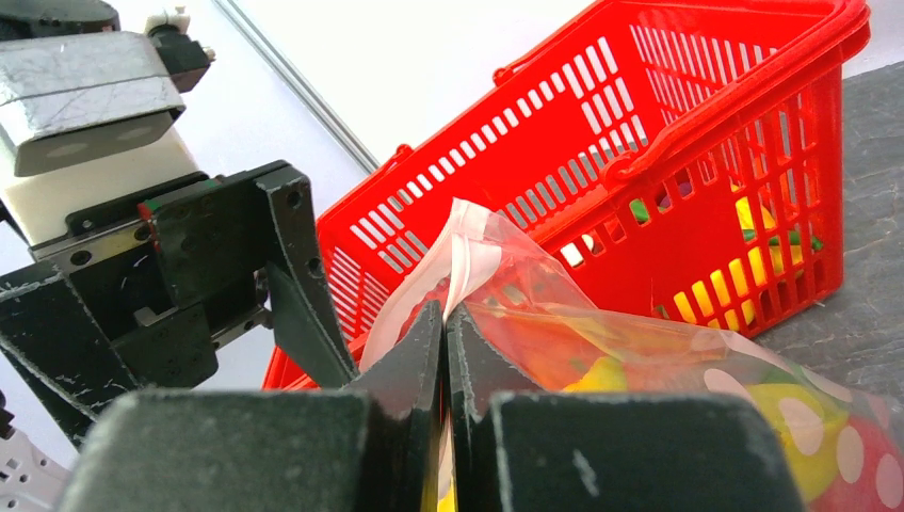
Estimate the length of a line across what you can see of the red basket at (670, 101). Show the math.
Real size ~ 45.5 cm
Edge pixels: (360, 185), (840, 159)
Apparent size = sqrt((840 - 360)**2 + (185 - 159)**2) = 481 px
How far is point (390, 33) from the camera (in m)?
0.80
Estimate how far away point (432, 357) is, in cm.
9.6
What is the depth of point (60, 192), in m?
0.15
